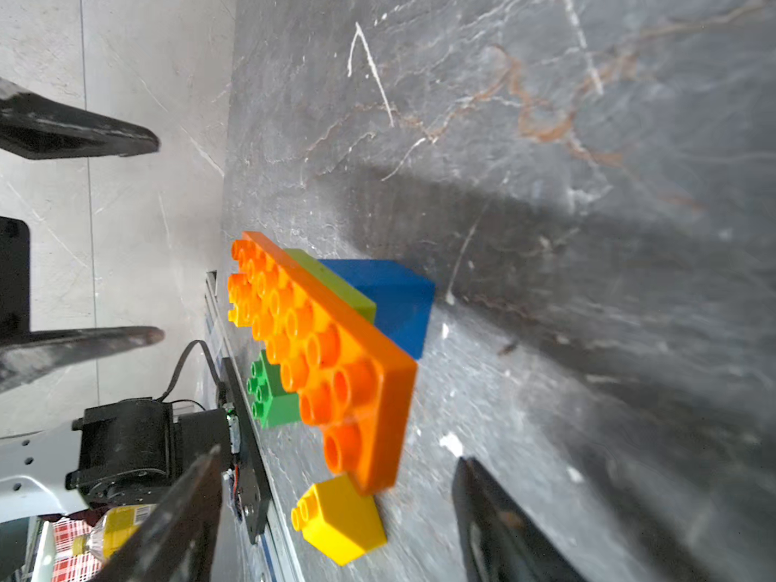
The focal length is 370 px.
does the gripper's pointing line pass within 40 millimeters of the lime brick at (335, 282)
Return JSON. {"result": true}
How far must you still advance to be level with the lime brick at (335, 282) in millimeters? Return JSON. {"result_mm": 50}
